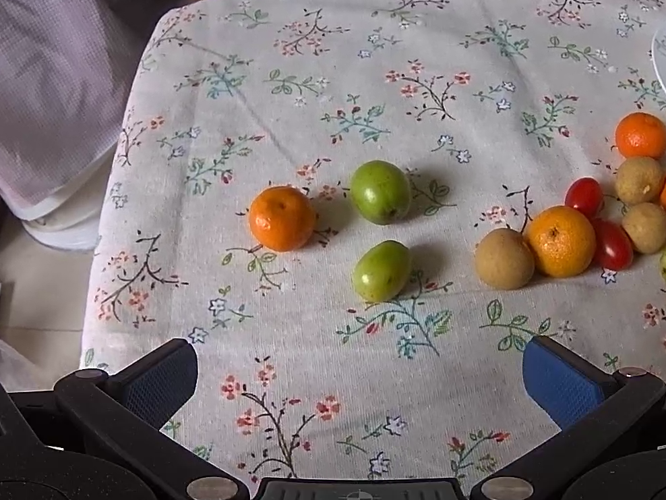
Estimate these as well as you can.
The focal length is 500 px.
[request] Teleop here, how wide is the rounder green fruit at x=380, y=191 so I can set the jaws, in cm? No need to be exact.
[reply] Somewhere near 3 centimetres.
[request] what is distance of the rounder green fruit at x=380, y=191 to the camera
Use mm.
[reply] Approximately 245 millimetres.
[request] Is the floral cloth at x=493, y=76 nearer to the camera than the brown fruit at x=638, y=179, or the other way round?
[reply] The brown fruit is closest.
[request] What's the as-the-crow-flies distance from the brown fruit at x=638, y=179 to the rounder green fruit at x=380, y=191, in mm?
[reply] Around 140 millimetres.
